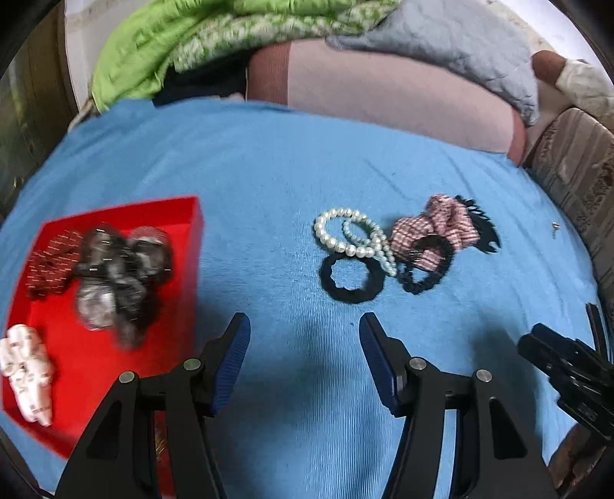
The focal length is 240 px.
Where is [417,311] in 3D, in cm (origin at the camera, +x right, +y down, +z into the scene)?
(9.8, 4.7, 18.5)

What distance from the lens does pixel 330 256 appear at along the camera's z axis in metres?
0.210

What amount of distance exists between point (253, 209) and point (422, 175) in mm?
258

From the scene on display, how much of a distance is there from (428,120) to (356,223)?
1.355 feet

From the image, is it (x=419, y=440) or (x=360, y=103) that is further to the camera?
(x=360, y=103)

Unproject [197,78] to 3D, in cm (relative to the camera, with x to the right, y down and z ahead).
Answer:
(-25.6, -42.4, 39.7)

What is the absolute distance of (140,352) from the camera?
0.136m

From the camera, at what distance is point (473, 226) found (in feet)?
0.740

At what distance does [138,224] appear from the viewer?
0.643 ft

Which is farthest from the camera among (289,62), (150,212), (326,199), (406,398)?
(289,62)

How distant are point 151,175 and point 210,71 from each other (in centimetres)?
35.1

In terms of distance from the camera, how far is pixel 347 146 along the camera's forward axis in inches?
13.40

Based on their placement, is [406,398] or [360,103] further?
[360,103]

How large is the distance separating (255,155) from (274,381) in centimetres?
27.9

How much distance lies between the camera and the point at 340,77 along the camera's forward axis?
15.12 inches

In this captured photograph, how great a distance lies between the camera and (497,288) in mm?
206

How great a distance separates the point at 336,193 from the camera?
10.43 inches
